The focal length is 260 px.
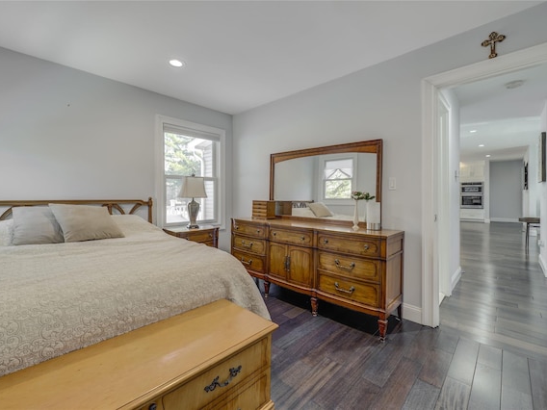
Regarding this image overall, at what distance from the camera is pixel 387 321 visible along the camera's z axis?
2.28 m

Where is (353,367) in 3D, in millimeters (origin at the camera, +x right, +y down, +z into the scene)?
(552, 1115, 1762)

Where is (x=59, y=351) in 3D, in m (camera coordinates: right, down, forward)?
(-0.83, 0.57, 0.99)

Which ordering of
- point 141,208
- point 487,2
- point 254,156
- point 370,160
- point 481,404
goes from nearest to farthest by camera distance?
point 481,404
point 487,2
point 370,160
point 141,208
point 254,156

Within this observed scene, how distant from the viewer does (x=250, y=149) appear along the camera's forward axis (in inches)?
158

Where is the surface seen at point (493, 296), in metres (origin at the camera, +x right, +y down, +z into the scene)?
(2.48, 1.04, 2.89)

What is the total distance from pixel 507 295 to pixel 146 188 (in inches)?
177

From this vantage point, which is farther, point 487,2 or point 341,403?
point 487,2

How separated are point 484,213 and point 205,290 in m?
12.0

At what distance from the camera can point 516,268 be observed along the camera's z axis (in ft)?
13.0

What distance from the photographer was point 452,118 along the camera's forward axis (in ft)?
10.3

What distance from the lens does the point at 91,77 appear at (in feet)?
9.39

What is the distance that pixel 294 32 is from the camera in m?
2.15

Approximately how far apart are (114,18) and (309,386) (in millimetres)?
2998

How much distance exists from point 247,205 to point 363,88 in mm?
2320

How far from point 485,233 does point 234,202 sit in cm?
747

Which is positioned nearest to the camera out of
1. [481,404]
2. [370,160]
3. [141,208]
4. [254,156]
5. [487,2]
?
[481,404]

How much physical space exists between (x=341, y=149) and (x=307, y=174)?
1.78 feet

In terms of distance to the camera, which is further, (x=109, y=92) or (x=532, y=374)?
(x=109, y=92)

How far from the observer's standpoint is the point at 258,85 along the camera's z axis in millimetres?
3160

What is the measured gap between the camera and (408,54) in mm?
2412

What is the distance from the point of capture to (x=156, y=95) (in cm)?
338

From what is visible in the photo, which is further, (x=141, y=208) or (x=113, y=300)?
(x=141, y=208)
